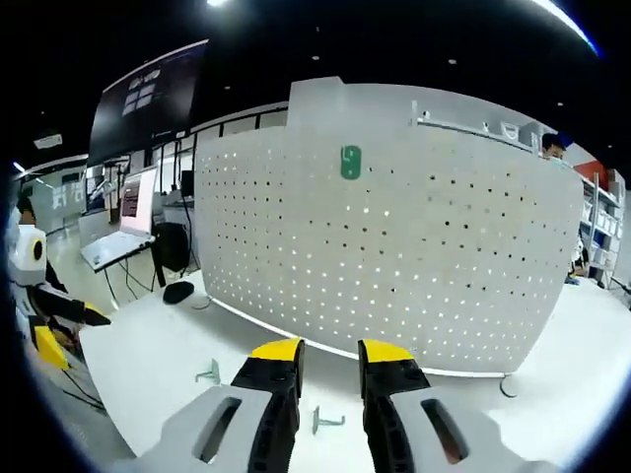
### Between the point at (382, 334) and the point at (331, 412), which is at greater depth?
point at (382, 334)

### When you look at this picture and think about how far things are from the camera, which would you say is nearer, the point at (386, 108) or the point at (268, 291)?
point at (268, 291)

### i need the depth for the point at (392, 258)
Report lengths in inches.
10.2

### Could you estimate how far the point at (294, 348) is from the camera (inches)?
3.6

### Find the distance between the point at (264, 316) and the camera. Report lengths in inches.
15.0

